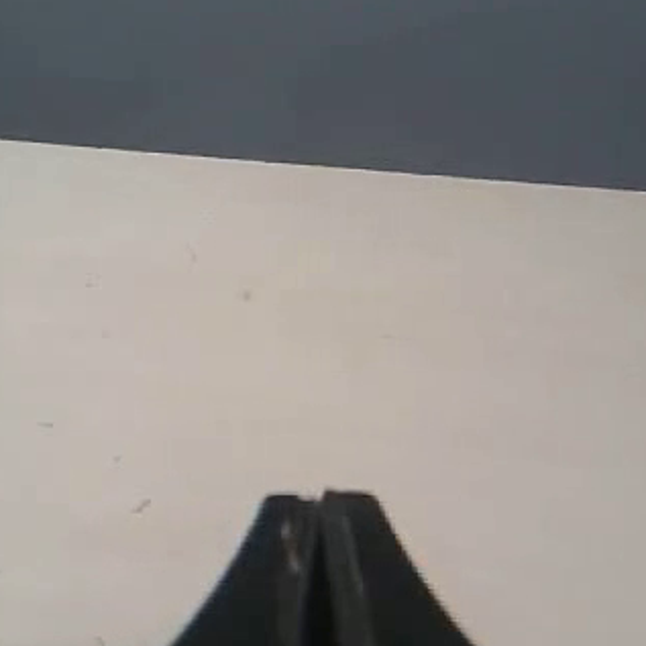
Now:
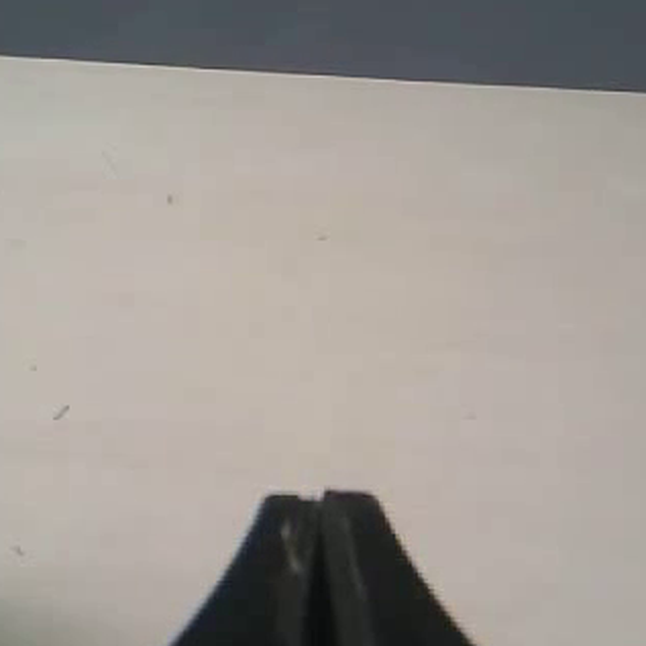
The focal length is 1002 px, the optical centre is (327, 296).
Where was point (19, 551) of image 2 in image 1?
[101, 642]
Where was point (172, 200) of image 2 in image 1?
[246, 297]
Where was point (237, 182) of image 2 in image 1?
[307, 280]
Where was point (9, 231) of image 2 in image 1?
[96, 324]
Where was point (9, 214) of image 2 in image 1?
[96, 308]
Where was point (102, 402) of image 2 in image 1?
[179, 498]
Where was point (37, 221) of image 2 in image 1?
[122, 315]
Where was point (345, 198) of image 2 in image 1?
[409, 299]
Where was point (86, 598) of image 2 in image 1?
out of view
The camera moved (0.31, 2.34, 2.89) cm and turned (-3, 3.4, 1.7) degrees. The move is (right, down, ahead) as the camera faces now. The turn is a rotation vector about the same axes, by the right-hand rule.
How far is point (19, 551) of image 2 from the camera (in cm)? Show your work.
Match in image 1: (101, 642)
Lens distortion: small
Corrected for the turn = (101, 642) rotated by (3, -3.4, -1.7) degrees = (52, 596)
Parallax in y = 596 - 551 = 45 px
Pixels from centre = 596 - 296 = 300 px
Depth = (focal length * move down - pixels from centre * move ahead) / parallax = (1002 * 2.34 - 300 * 2.89) / 45 = (2344.68 - 867) / 45 = 1477.68 / 45 = 32.8 cm
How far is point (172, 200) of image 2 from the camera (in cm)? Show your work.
Match in image 1: (246, 297)
Lens distortion: small
Corrected for the turn = (246, 297) rotated by (3, -3.4, -1.7) degrees = (185, 248)
Parallax in y = 248 - 200 = 48 px
Pixels from centre = 248 - 296 = -48 px
Depth = (focal length * move down - pixels from centre * move ahead) / parallax = (1002 * 2.34 - (-48) * 2.89) / 48 = (2344.68 - (-138.72)) / 48 = 2483.4 / 48 = 51.7 cm
